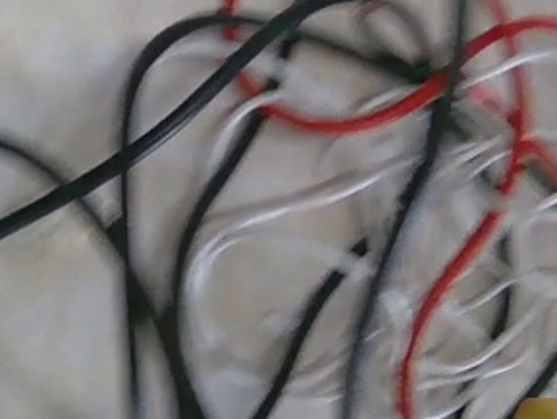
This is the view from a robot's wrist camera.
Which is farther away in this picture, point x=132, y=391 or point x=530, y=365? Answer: point x=530, y=365
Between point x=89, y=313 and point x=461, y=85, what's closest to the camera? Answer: point x=89, y=313
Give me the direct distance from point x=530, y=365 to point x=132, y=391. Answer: 11.1 cm
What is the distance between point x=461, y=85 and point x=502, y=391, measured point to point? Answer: 7.7 cm
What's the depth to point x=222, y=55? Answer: 16.2 cm
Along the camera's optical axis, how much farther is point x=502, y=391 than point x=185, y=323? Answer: 4.6 cm
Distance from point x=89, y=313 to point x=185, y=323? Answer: 2.0 cm
